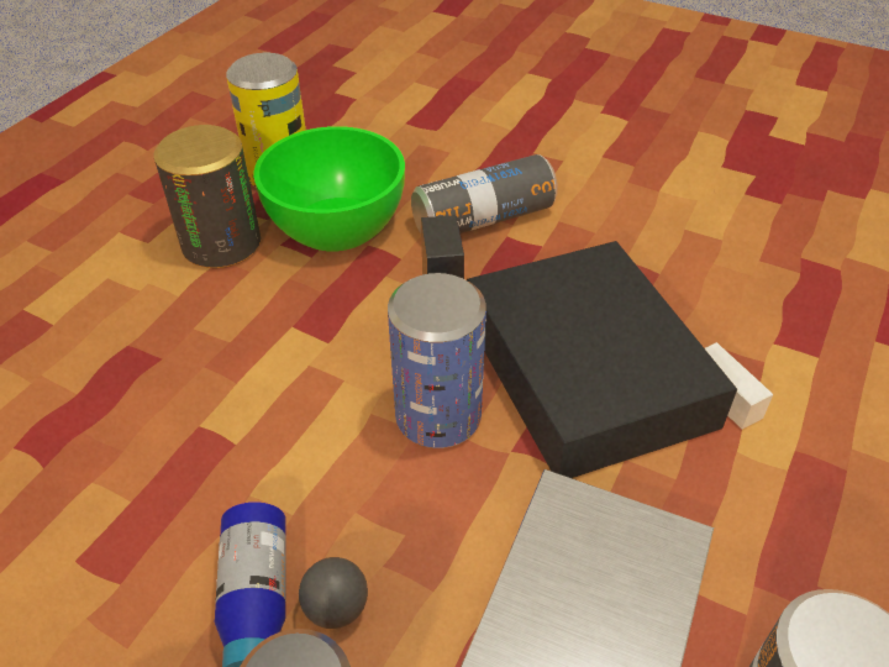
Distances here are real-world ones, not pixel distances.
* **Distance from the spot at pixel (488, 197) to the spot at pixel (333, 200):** 0.164 metres
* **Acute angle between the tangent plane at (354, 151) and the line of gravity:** 12°
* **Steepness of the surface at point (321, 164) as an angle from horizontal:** 67°
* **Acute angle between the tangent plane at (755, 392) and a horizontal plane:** 0°
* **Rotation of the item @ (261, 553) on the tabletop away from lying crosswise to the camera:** 83°
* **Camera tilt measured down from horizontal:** 46°
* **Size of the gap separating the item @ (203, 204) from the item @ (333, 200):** 0.005 metres
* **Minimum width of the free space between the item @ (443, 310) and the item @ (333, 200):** 0.158 metres
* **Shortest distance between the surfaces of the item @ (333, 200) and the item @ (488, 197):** 0.009 metres
